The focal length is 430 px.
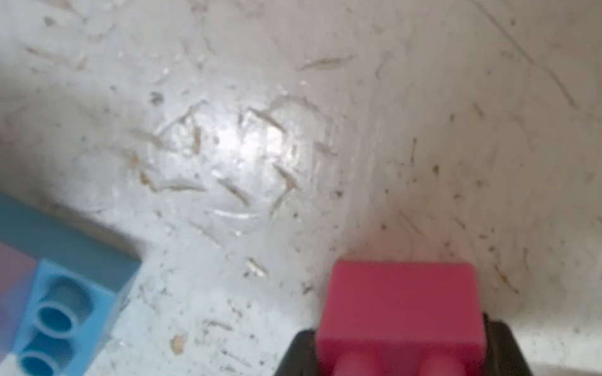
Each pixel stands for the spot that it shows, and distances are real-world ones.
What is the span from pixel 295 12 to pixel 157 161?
4.3cm

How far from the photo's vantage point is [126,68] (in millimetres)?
89

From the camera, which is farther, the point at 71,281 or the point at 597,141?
the point at 71,281

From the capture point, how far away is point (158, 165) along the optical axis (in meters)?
0.099

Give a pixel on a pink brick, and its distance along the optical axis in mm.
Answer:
[402, 316], 84 mm

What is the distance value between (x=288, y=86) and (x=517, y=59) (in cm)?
4.4

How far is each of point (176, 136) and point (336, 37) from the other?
0.127ft

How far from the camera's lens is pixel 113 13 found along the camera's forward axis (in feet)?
0.275

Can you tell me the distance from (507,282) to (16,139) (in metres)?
0.110

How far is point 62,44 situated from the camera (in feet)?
0.293

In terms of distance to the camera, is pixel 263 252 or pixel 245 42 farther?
pixel 263 252

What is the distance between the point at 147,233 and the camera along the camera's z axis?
0.109 metres

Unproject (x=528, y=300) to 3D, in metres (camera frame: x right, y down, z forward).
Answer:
(0.054, 0.025, 0.097)

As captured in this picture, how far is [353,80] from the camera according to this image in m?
0.079

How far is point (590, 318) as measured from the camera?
0.095m

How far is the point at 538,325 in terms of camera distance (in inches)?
3.90

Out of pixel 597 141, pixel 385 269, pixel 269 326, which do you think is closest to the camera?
pixel 597 141

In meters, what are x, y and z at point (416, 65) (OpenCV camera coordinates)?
(0.022, -0.021, 0.075)
